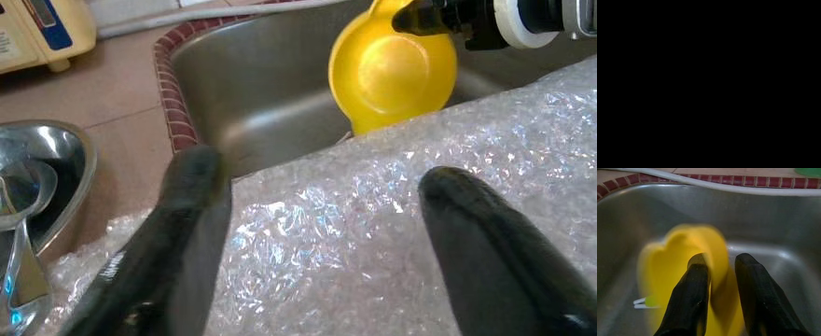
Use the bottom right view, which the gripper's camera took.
**I'd like to know which is nearer the camera: the spot at column 783, row 185 or the spot at column 624, row 173.**
The spot at column 783, row 185.

**Now find how far the spot at column 750, row 275 is from the spot at column 704, row 210. (in cm)**
Approx. 21cm.

**How far into the scene is the spot at column 704, row 210, counting from the camera, in cm?**
Approx. 26cm.

**Which is closest to the camera between the spot at column 733, row 195 and the spot at column 750, row 275?**
The spot at column 750, row 275.

**Could you estimate how far the spot at column 714, row 181 is from the camera, in cm?**
Approx. 23cm.

